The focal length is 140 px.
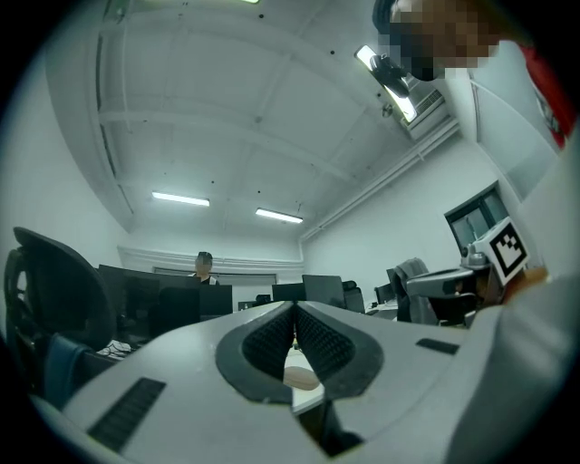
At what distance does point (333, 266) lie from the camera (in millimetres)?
3428

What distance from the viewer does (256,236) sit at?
408.5 centimetres

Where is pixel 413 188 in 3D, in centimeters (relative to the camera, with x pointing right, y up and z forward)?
(238.9, 86.0, 205.9)

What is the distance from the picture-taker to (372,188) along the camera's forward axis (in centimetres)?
257.7

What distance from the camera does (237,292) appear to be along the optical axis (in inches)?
139.97

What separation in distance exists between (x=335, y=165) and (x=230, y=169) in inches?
86.70

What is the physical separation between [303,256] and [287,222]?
1.21 metres

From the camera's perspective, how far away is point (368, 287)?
8.492 ft

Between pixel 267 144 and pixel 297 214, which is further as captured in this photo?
pixel 297 214

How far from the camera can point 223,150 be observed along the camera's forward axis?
7.051 ft

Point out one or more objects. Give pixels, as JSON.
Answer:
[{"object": "pale oval glasses case", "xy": [300, 375]}]

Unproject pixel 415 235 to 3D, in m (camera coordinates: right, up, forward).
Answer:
(2.282, -0.054, 1.989)

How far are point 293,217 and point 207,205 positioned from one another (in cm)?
193.0

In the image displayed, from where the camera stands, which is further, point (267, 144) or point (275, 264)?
point (275, 264)

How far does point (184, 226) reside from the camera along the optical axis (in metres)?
3.21

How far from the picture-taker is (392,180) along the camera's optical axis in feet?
7.95

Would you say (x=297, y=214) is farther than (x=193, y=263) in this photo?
Yes

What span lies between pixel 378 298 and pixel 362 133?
8.991ft
